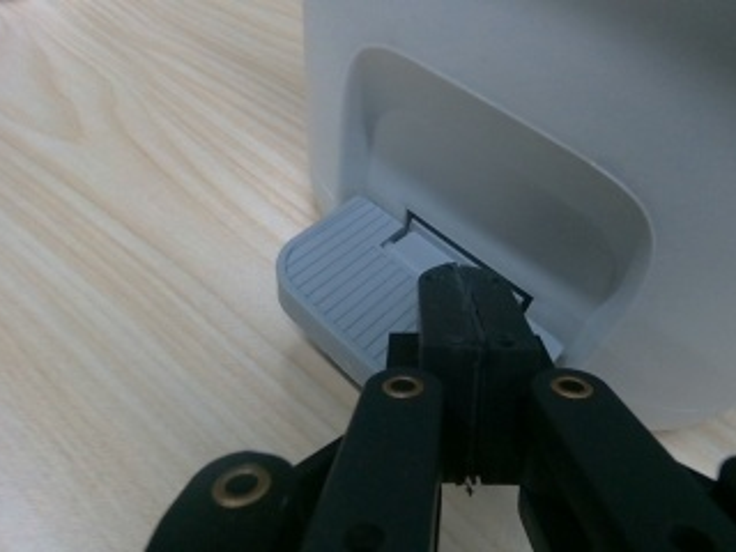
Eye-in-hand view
(1) So which is further, point [721, 376] or point [86, 33]?
Solution: point [86, 33]
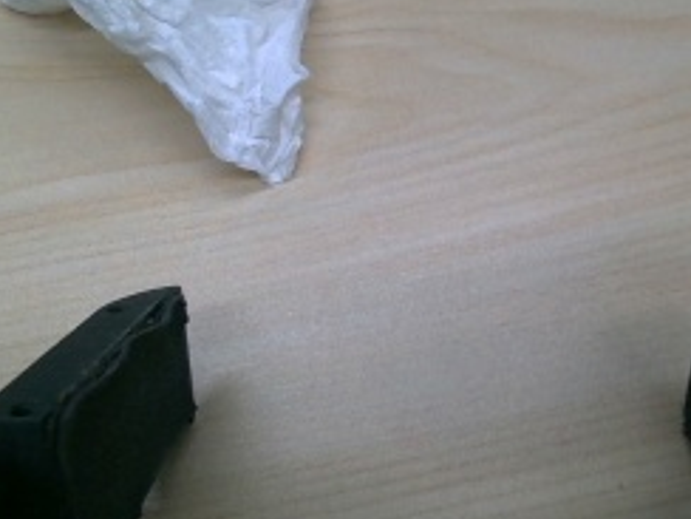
(2) So which is further, point [301, 452] or point [267, 52]?
Solution: point [267, 52]
